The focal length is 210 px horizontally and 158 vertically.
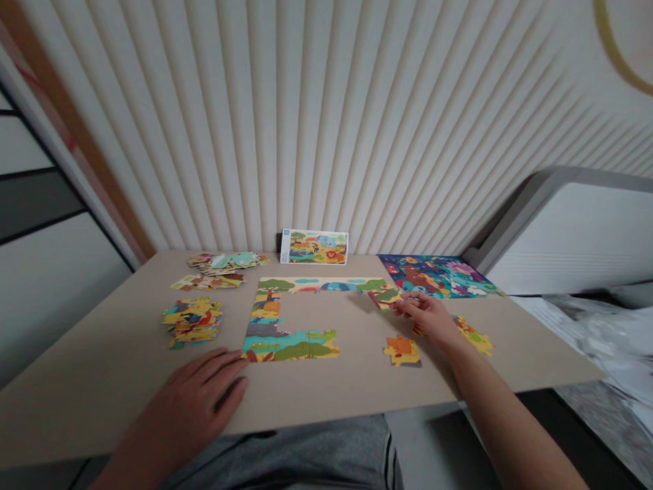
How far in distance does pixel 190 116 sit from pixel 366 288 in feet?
4.307

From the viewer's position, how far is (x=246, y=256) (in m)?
0.529

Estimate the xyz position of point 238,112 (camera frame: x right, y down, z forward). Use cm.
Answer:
(-40.1, -81.3, 100.2)

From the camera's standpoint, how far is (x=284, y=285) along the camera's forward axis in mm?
480

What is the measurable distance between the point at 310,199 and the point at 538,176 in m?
0.993

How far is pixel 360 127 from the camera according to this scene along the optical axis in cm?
98.6

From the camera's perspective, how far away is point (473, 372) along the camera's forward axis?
295mm

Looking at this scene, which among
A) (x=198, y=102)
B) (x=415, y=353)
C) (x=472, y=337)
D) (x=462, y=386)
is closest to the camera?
(x=462, y=386)

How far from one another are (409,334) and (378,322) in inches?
2.46

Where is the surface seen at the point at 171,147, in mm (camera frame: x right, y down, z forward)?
(-799, -674, 1145)

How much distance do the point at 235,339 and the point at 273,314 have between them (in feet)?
0.253

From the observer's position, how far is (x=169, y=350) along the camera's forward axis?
1.065 ft

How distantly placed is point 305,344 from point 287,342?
0.030m

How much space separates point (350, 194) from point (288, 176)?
368mm

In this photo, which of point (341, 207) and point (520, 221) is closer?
point (520, 221)

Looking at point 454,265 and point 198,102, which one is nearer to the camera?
point 454,265

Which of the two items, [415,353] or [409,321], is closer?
[415,353]

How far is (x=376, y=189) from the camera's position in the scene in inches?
45.77

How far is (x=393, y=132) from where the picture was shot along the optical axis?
0.981m

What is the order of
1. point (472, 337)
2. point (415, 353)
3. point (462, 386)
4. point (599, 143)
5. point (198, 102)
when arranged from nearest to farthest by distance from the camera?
point (462, 386), point (415, 353), point (472, 337), point (599, 143), point (198, 102)

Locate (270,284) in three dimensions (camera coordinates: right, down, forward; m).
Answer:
(-0.124, 0.116, 0.479)

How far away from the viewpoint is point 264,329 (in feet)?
1.224

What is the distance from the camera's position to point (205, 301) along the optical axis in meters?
0.399
